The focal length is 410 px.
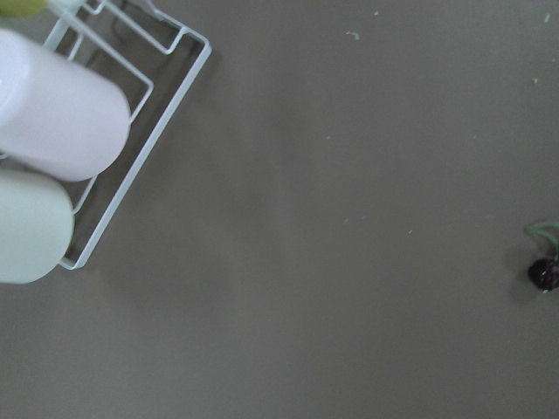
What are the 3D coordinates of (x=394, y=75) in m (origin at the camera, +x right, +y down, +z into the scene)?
(0.105, -0.126, 0.374)

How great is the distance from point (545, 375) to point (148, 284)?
0.369m

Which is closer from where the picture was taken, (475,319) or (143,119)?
(475,319)

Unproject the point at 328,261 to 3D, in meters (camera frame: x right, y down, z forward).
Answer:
(0.045, 0.046, 0.375)

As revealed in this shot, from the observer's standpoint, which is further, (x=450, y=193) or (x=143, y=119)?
(x=143, y=119)

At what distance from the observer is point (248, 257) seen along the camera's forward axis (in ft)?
1.254

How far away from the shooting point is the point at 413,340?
365mm

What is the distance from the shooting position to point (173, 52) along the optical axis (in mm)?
397

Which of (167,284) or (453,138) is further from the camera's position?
(167,284)

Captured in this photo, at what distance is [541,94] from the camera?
14.21 inches

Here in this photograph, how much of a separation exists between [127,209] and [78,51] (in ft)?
0.567

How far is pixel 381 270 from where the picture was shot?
0.369 m

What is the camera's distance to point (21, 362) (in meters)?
0.407

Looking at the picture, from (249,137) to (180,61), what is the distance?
0.335ft

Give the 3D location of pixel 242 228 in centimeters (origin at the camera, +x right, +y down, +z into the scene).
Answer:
(-3.5, 1.5, 38.4)

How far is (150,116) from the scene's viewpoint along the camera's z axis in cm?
39.7

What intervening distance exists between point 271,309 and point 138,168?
0.188 m

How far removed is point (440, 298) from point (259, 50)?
285mm

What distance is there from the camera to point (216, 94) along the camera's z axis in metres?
0.390

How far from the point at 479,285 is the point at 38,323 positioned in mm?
423

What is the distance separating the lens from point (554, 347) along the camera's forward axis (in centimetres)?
35.2
